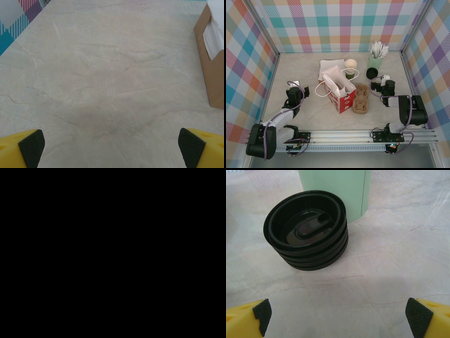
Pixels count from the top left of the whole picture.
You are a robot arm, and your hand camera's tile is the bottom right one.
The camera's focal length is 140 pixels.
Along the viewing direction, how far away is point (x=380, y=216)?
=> 220 mm.
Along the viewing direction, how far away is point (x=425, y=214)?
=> 216 mm.
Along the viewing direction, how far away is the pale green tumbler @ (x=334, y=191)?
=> 175 mm.
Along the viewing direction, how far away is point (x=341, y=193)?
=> 177 mm.
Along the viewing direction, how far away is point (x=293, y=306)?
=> 149 mm.
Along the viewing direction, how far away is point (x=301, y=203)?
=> 169 mm.
